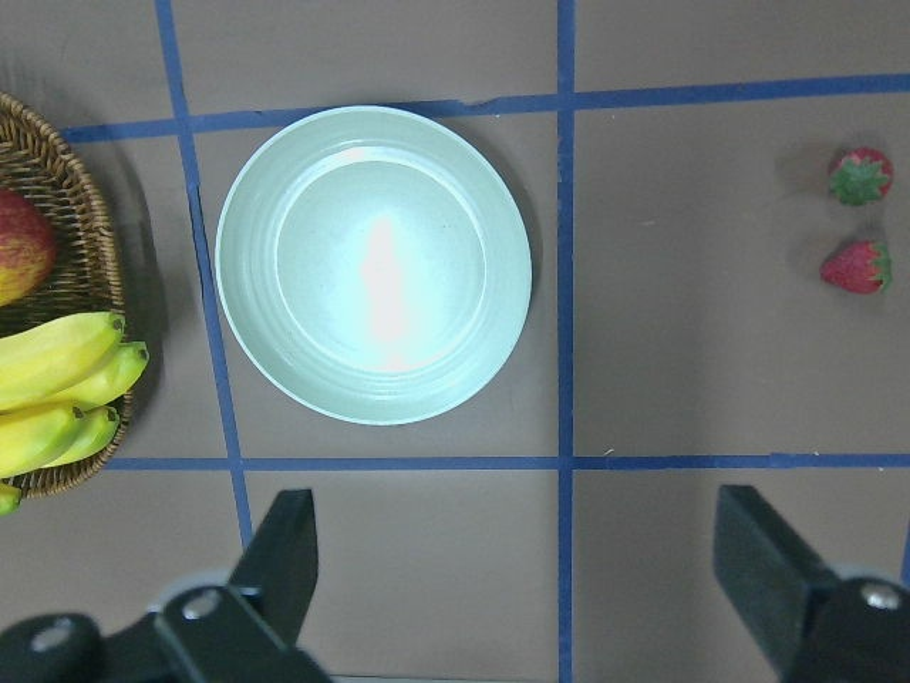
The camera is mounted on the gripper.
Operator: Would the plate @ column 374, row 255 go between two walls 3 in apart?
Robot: Nope.
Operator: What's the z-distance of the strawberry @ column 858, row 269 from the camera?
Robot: 15.0 in.
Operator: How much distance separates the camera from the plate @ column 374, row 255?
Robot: 16.7 in.
